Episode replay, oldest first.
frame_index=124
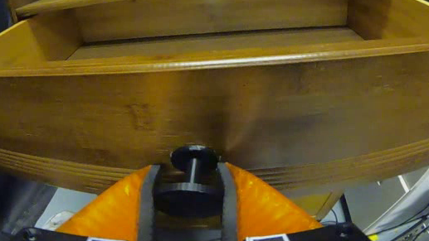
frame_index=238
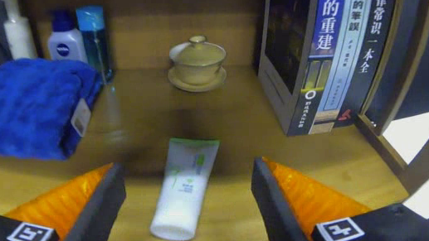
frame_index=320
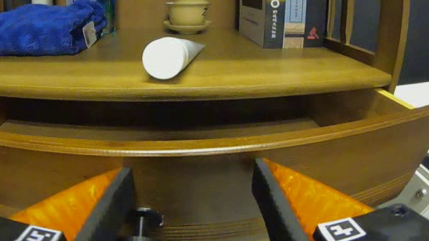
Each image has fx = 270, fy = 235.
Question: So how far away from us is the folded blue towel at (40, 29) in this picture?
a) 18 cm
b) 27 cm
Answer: b

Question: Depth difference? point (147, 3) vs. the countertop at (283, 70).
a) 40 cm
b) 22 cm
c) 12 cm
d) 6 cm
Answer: b

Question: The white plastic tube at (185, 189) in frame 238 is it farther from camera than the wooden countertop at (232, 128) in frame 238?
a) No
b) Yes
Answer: a

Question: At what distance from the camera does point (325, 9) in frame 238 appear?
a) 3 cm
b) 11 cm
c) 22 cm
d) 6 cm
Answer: c

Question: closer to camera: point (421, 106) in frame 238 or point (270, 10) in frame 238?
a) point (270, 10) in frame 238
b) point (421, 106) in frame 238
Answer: a

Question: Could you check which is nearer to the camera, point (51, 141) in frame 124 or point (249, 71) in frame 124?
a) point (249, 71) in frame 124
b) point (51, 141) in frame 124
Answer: a

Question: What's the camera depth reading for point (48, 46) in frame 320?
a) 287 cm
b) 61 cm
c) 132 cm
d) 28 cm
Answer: d

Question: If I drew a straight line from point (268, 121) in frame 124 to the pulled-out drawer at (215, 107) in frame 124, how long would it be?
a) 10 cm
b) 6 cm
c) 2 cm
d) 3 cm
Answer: d

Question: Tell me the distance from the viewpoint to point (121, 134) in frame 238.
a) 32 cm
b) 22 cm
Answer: a

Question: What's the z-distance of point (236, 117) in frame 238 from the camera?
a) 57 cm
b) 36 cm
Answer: b

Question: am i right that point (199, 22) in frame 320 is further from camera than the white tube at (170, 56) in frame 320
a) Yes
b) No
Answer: a

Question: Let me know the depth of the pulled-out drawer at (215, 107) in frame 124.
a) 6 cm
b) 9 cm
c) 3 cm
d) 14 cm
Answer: d

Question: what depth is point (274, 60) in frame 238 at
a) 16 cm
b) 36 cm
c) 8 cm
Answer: b

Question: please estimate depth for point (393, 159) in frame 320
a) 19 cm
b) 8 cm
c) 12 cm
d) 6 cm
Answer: a

